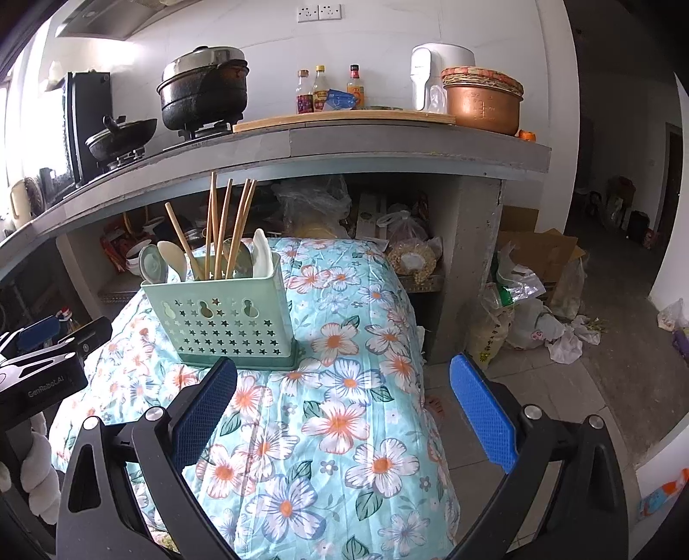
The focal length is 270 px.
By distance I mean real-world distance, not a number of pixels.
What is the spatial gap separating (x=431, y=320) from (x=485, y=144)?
0.57m

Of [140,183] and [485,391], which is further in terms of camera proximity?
[140,183]

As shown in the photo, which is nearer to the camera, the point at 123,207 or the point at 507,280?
the point at 123,207

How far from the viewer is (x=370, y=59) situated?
75.4cm

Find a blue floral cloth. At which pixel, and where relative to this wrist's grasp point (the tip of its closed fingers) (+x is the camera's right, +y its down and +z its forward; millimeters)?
(344, 409), offset (2, 105, 150)

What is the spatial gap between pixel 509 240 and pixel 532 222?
565mm

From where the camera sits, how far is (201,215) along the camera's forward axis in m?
0.96

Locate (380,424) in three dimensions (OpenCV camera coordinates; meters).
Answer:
(0.043, 0.154, 0.262)

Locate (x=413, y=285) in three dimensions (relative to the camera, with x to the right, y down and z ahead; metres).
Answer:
(0.204, 0.002, 0.737)

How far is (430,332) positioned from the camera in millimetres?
847

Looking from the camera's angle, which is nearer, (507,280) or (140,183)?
(140,183)

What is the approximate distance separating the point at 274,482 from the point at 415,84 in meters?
0.99

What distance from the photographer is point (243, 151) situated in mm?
463

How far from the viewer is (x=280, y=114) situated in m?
0.88

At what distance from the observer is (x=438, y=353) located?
87.0cm

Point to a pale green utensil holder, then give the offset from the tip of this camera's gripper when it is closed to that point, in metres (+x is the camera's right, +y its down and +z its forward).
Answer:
(224,318), offset (-0.140, 0.004, 0.163)

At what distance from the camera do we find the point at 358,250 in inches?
22.43

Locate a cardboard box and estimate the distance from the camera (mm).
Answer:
[542, 254], 850 mm

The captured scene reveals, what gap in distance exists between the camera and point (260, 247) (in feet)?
0.98

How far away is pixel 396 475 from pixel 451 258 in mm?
585
